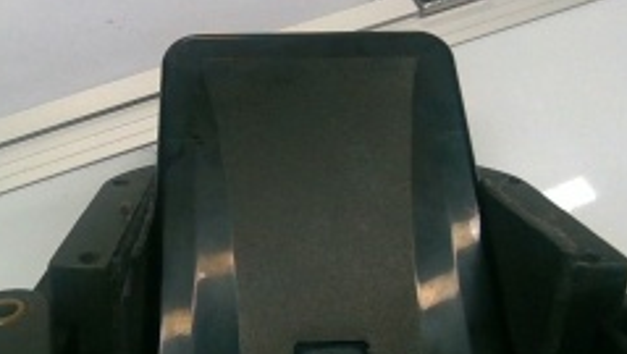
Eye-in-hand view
(1) How far off is the point at x=607, y=77 from the point at x=140, y=95? Give it in m. Leave out the unit.
Solution: 0.104
(2) From where the camera is, is the point at x=342, y=226 the more distant one compared to the point at x=523, y=27? Write 1 for yes and 0 for no.
Solution: 0
(3) So which is further, the point at x=607, y=77 or the point at x=166, y=329?
Solution: point at x=607, y=77
(4) How distant is the point at x=166, y=329 from the point at x=536, y=95? Give it in m. Leave out the unit.
Solution: 0.100
(5) What's the spatial distance between the point at x=342, y=226 and the point at x=523, y=27? Give it in m. Leave out the unit.
Solution: 0.086
(6) does the point at x=140, y=95 sit further than 0.061m away from the lens
Write 1 for yes and 0 for no.
Solution: 1
(7) Distance of the point at x=502, y=140 from the lens? Give it in m. Leave out the unit.
Solution: 0.128
(8) For this image, determine the depth of the point at x=536, y=95. Give it in m. Leave out the unit.
Solution: 0.133
